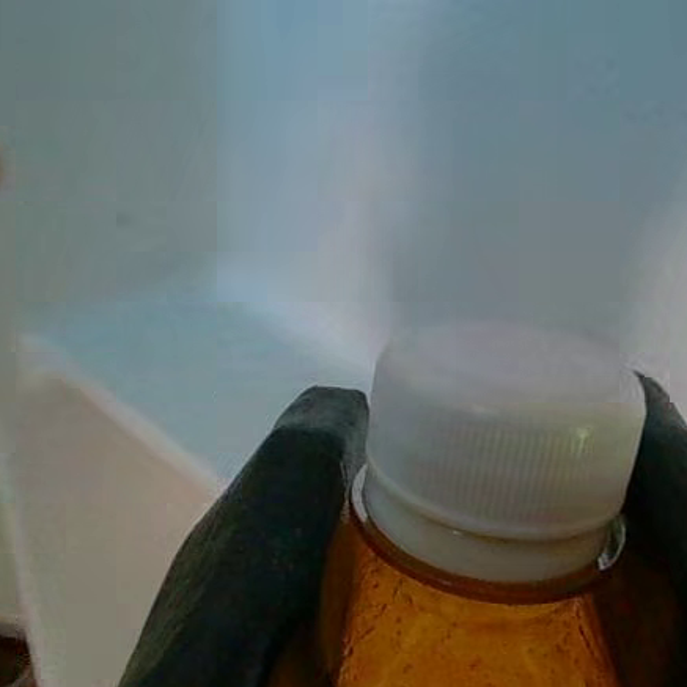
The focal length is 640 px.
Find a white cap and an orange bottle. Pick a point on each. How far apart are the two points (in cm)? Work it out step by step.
White cap: pixel (506, 425), depth ≈ 6.1 cm
Orange bottle: pixel (486, 525), depth ≈ 6.2 cm
Gap across the image ≈ 1.0 cm
Depth gap = 6.2 - 6.1 = 0.1 cm
Straight-line distance = √(gap across the image² + depth gap²) = √(1.0² + 0.1²) = 1.0 cm
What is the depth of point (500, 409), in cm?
6.1
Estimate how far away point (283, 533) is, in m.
0.062
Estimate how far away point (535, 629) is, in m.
0.064
